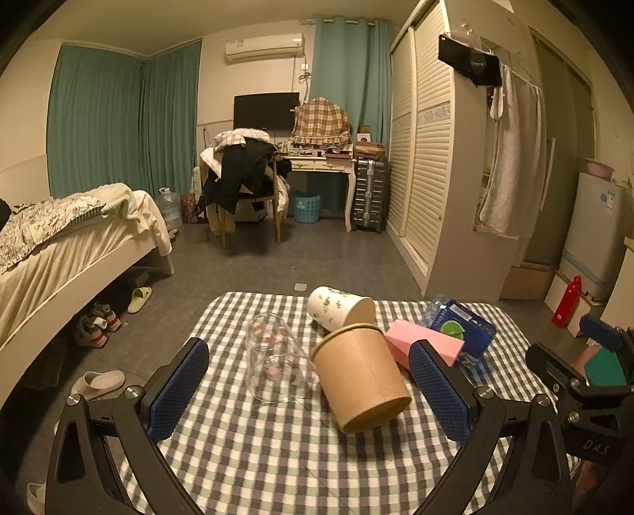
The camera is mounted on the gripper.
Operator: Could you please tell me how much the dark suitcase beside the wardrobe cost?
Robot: I'm sorry, but the suitcase's price can't be told from the photo.
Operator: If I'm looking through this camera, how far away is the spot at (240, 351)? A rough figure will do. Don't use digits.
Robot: thirty centimetres
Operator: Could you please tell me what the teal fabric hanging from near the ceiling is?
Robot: Curtains
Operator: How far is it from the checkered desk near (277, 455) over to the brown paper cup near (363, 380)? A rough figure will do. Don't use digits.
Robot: eleven centimetres
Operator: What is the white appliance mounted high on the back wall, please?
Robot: An air conditioner
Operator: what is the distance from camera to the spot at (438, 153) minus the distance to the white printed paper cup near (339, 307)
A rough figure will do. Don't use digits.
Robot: eighty-seven centimetres
